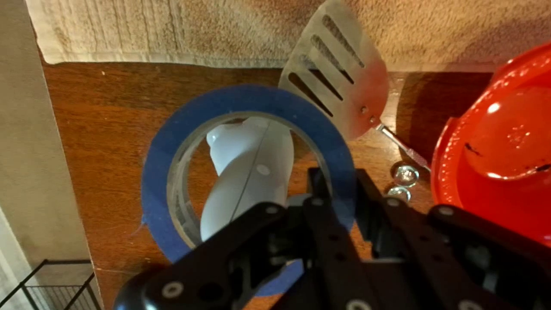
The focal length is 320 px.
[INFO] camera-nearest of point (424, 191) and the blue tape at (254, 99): blue tape at (254, 99)
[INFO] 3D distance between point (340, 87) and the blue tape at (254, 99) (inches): 3
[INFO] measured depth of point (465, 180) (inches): 9
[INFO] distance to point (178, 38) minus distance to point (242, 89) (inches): 3
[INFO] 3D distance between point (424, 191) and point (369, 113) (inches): 3
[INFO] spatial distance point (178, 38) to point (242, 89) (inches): 4
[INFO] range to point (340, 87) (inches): 9
